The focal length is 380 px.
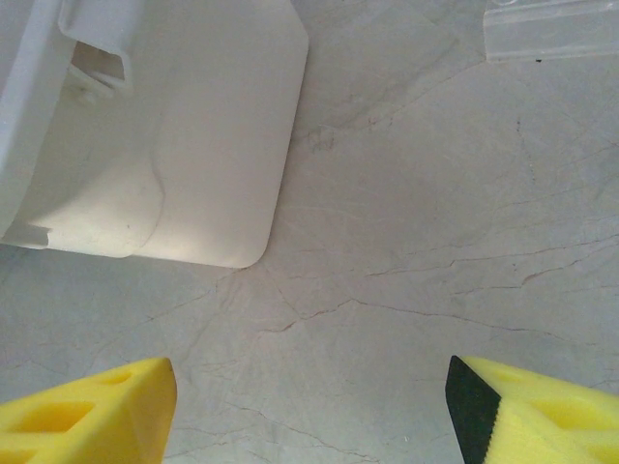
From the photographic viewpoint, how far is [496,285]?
19.2 cm

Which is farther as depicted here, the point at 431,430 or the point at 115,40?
the point at 431,430

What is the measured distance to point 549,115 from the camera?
0.20 meters

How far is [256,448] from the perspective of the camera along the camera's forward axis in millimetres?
233

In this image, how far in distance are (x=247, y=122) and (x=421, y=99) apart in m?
0.11

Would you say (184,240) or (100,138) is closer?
(100,138)

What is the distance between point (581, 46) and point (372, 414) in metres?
0.22

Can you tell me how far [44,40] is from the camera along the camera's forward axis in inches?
4.26

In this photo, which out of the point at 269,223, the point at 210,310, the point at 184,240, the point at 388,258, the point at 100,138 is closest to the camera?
the point at 100,138

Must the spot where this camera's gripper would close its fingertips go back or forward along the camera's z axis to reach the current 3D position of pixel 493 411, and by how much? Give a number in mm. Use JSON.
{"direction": "back", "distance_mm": 22}

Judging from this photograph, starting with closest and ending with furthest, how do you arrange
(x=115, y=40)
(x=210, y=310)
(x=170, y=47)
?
(x=115, y=40) < (x=170, y=47) < (x=210, y=310)

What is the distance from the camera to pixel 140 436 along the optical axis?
0.08 metres

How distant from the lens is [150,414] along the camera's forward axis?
3.16 inches

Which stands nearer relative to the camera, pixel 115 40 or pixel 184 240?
pixel 115 40

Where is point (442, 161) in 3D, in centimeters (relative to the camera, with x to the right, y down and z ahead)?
(8.0, -4.1, 22.0)

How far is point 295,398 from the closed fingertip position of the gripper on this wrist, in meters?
0.15

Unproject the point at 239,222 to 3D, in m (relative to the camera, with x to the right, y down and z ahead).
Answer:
(-0.038, -0.006, 0.219)

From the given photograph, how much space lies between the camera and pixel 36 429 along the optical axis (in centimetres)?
6.7

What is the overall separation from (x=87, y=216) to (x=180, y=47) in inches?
3.19

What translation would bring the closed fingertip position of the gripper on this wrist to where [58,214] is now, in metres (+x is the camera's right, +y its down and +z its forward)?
(-0.083, -0.041, 0.032)

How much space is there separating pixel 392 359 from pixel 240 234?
0.11 meters

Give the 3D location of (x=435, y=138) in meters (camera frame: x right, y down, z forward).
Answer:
(0.078, -0.056, 0.225)

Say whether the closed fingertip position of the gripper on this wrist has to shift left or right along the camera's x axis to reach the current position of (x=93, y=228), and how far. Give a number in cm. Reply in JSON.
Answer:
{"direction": "left", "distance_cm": 7.9}

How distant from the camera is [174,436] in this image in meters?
0.26

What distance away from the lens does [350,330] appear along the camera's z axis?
223mm

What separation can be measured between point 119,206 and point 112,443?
99 millimetres

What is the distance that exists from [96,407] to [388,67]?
250 mm
